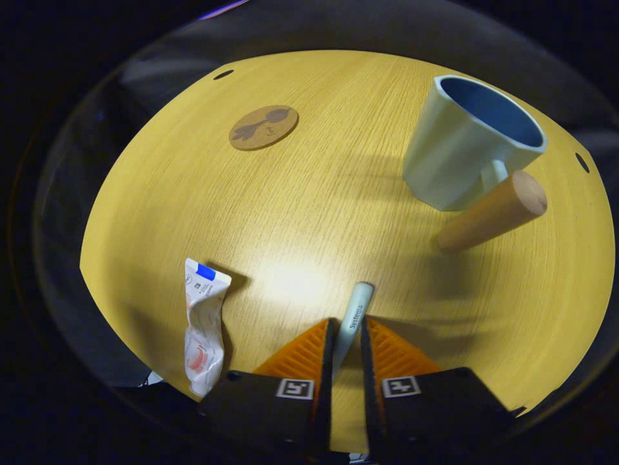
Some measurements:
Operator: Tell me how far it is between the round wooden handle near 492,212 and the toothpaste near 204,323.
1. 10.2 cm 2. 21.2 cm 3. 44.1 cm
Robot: 2
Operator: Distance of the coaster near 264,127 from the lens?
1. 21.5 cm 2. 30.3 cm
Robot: 1
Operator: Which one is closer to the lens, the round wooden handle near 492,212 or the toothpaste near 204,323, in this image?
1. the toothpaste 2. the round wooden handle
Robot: 2
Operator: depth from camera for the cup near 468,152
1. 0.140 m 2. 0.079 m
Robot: 2
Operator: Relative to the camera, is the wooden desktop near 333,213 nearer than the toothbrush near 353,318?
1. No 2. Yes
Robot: 1
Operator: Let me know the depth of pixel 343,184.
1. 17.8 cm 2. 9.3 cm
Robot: 1
